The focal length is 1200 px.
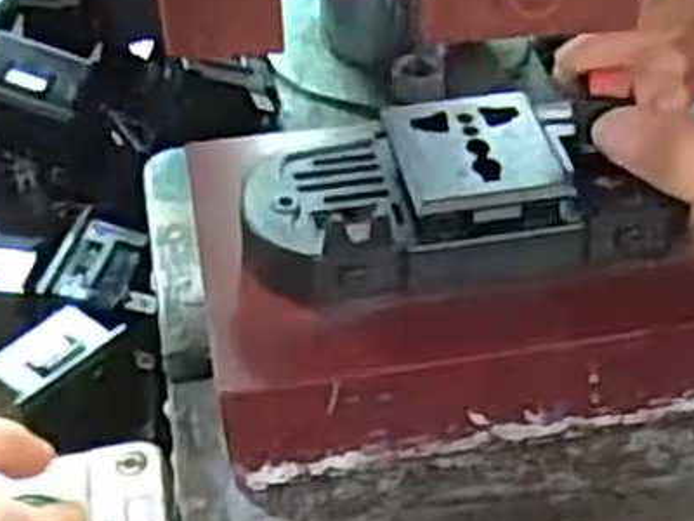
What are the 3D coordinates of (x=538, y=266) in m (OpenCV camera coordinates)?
(0.048, 0.001, 0.298)

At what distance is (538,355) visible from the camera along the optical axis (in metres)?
0.295

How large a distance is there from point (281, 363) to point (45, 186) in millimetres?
188

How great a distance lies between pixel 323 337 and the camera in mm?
285

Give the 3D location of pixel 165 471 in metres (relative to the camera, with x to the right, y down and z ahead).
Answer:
(-0.046, 0.054, 0.310)

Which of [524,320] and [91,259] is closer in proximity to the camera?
[524,320]

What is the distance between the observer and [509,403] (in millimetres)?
297

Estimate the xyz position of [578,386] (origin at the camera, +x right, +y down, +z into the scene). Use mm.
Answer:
(58, 31, 298)

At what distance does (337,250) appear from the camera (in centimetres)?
28.3

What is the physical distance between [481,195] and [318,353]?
0.178 ft

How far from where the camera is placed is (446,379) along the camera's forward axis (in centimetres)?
29.0

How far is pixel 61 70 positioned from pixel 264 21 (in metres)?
0.209

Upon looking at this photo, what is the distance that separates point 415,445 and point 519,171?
73 mm

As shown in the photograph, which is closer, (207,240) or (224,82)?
(207,240)

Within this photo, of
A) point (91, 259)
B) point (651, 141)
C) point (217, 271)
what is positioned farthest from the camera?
point (91, 259)

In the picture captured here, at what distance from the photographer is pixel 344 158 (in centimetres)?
31.5

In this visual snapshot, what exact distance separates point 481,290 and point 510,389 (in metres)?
0.026

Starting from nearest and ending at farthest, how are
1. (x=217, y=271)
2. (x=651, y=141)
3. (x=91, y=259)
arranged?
(x=651, y=141) < (x=217, y=271) < (x=91, y=259)

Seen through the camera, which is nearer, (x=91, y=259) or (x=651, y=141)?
(x=651, y=141)

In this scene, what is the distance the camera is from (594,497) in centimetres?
29.6

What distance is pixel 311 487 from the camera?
0.300 metres

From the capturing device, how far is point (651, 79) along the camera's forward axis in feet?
1.018

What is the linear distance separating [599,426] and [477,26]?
0.123 metres
